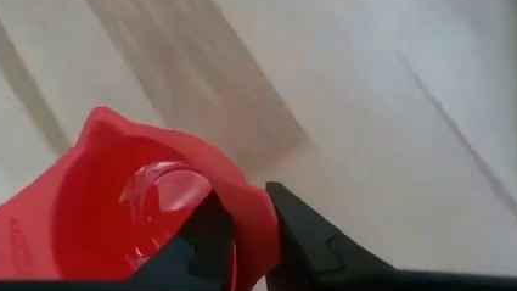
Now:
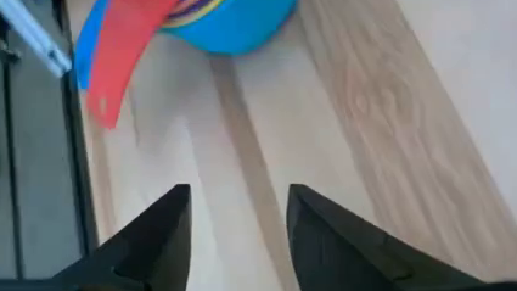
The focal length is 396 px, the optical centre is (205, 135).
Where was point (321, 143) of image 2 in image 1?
out of view
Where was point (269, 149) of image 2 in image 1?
out of view
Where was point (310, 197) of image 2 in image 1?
on the gripper
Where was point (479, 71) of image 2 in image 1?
out of view
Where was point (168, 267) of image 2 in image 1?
on the gripper
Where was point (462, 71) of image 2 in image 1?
out of view
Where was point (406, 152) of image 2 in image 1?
out of view
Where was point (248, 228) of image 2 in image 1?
out of view
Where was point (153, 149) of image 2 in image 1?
out of view
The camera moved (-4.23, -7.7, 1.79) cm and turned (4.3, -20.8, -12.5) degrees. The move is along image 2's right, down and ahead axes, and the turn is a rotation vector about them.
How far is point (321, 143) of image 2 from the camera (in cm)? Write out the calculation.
Match in image 1: out of view, so can't triangulate
Depth ≈ 18.2 cm
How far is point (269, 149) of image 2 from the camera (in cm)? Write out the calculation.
Match in image 1: out of view, so can't triangulate
Depth ≈ 19.8 cm
